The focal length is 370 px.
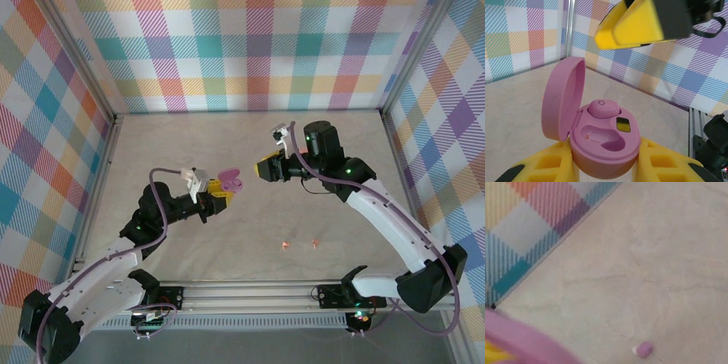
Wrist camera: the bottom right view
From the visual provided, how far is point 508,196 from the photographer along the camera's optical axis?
27.93 inches

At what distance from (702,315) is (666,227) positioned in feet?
0.592

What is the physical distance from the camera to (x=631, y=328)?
1.660 feet

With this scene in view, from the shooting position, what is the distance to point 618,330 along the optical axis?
1.694ft

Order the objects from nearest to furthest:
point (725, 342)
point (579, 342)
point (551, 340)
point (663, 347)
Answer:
point (551, 340) < point (725, 342) < point (663, 347) < point (579, 342)

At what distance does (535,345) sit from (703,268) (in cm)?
40.3

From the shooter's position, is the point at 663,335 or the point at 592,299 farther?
the point at 592,299

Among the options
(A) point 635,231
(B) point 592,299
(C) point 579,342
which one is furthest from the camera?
(A) point 635,231

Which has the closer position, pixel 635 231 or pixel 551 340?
pixel 551 340

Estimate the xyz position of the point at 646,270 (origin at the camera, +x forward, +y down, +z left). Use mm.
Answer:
(555, -3, -60)

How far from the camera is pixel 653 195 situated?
0.647m

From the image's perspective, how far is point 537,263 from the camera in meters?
0.745

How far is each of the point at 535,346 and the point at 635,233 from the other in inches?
19.65

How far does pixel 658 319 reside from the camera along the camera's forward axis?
49.1 centimetres

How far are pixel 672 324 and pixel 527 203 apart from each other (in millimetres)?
403

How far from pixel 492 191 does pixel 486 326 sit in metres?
0.594

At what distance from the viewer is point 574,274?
0.639 metres

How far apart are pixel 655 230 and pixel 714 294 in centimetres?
17.2

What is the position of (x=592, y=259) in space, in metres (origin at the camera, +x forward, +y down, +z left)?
(0.636, -0.022, 0.023)

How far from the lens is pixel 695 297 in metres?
0.478

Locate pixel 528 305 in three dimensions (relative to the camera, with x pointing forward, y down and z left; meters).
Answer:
(0.658, 0.057, 0.135)

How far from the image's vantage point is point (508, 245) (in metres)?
0.753

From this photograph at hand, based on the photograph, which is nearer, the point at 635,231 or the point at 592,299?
the point at 592,299
